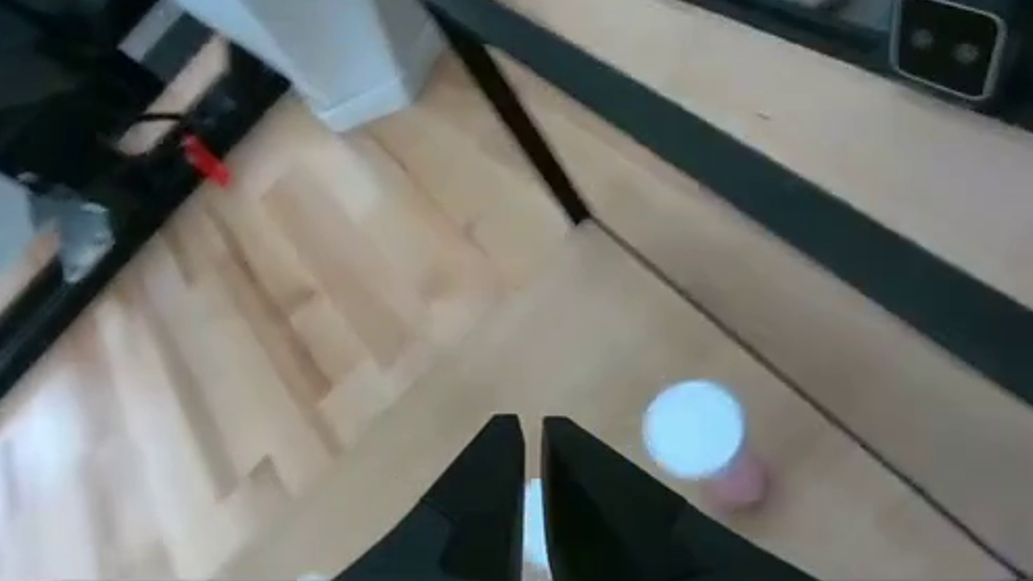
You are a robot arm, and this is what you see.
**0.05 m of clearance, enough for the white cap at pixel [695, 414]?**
yes

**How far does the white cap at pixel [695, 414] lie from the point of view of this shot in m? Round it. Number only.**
0.18

